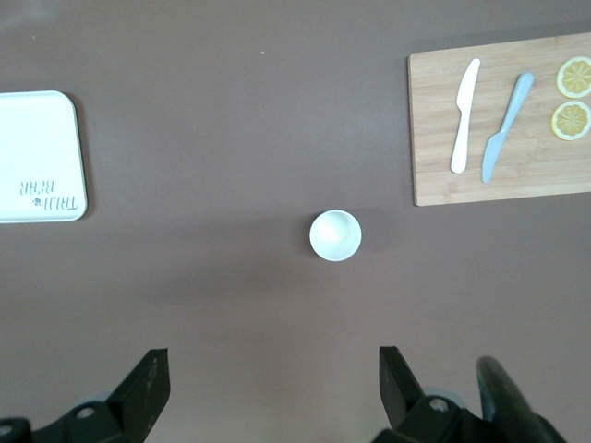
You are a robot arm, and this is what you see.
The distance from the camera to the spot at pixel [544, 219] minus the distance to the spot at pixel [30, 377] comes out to -9.6 cm.
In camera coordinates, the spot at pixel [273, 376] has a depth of 65.5 cm.
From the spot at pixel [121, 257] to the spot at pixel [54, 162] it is 19.8 cm.
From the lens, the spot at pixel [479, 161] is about 56.5 cm away.
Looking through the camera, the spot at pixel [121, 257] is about 63.4 cm away.
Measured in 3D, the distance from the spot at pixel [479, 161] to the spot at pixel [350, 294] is 30.5 cm.
